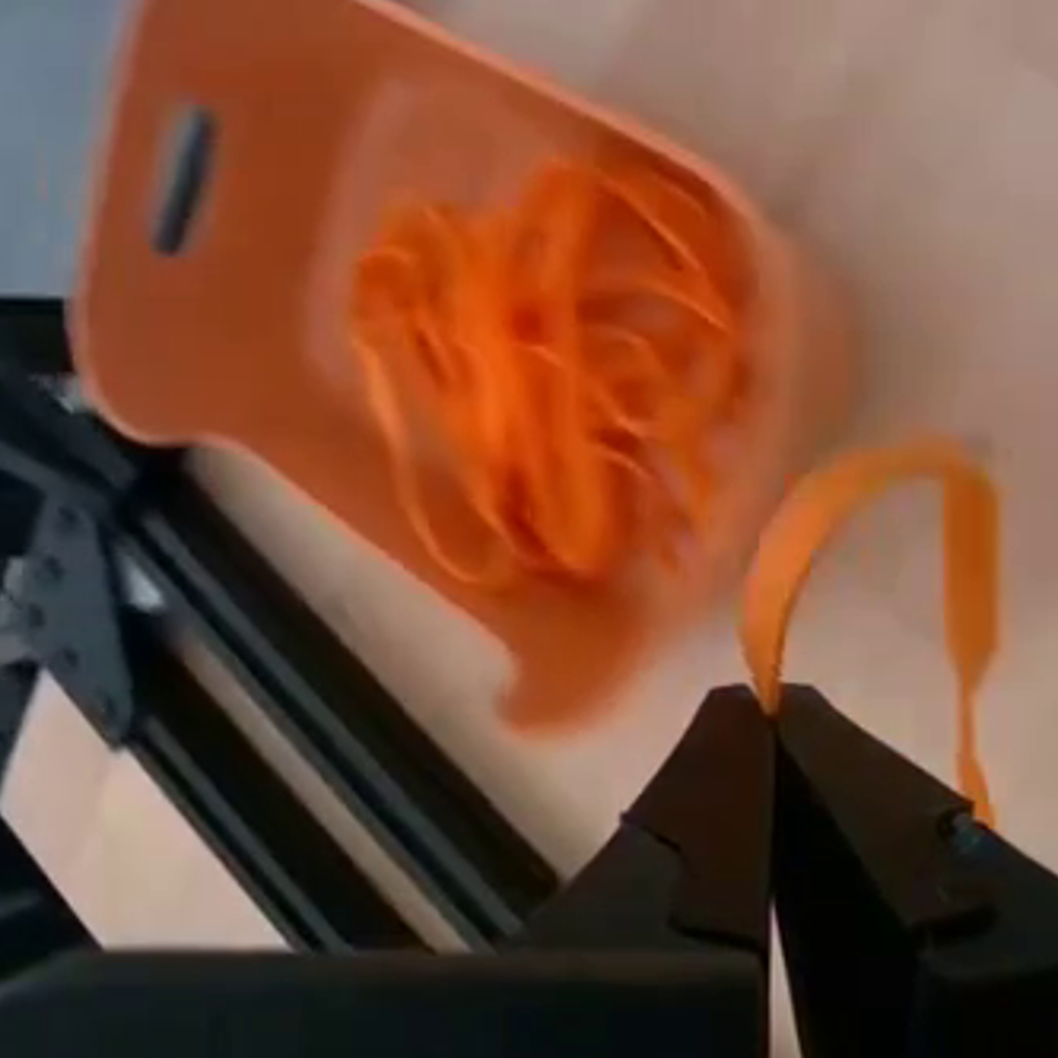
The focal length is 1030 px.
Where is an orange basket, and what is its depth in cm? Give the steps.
Location: (309, 106)
Opposite edges: (291, 481), (576, 99)
Size in pixels = sqrt((576 - 291)^2 + (481 - 99)^2) = 477 px
Actual size ≈ 10.3 cm
Distance from the camera = focal length * actual size / size in pixels = 1030 * 10.3 / 477 = 22.2 cm
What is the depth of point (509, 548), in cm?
21.8
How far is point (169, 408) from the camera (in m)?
0.229
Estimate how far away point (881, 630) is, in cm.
20.8
